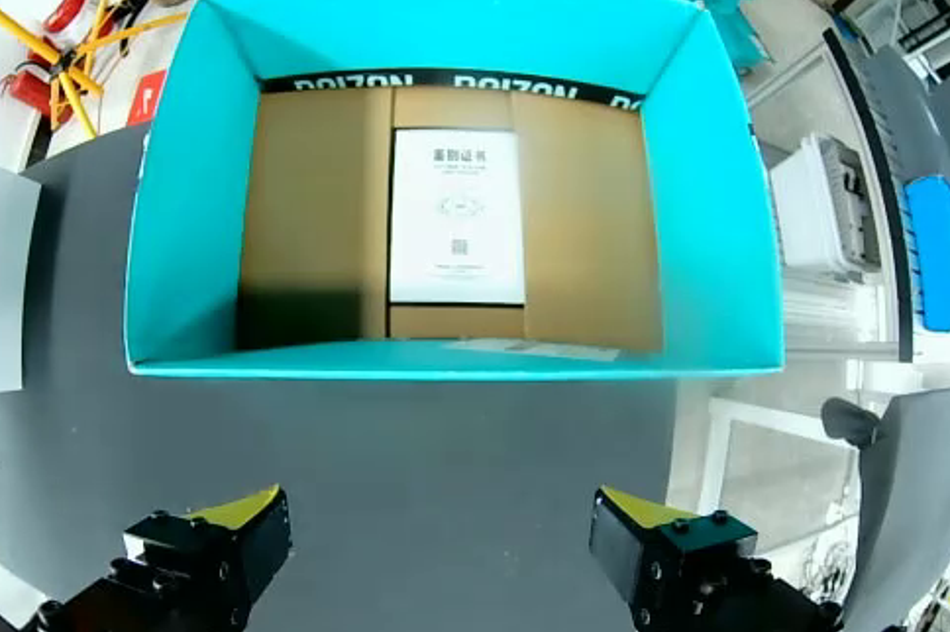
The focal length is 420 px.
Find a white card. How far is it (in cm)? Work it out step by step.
Position in the image: (456, 240)
Opposite edges: (391, 216), (521, 216)
Span in pixels = 521 - 391 = 130 px
Physical span ≈ 11.4 cm
Depth = focal length · physical span / span in pixels = 420 · 11.4 / 130 = 36.8 cm
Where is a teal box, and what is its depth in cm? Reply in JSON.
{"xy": [277, 34], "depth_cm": 25.5}
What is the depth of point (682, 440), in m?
0.44
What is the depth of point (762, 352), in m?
0.22
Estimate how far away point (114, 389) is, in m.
0.34
